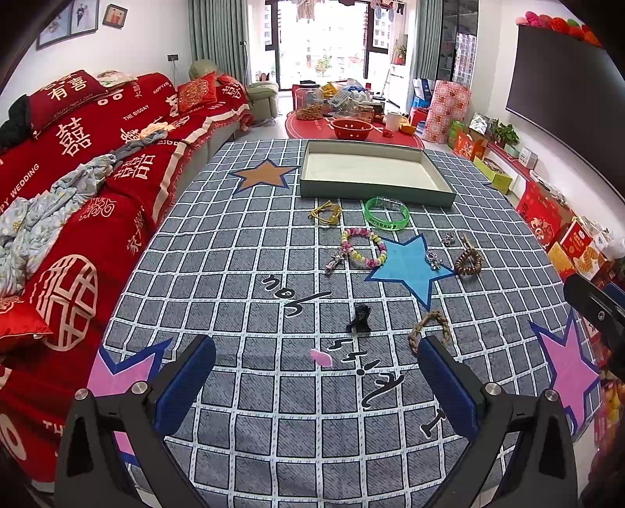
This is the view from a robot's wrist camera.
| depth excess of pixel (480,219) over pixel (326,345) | 15.0 centimetres. |
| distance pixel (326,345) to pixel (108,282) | 81.9 centimetres. |
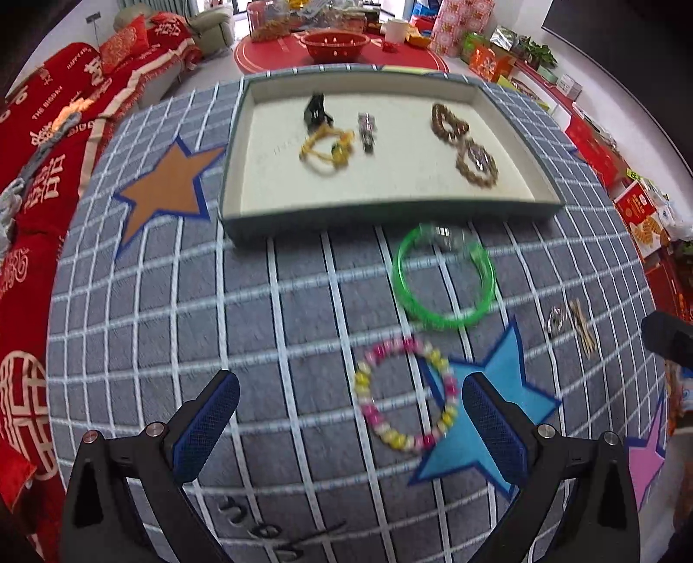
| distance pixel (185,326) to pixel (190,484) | 11.1 centimetres. |
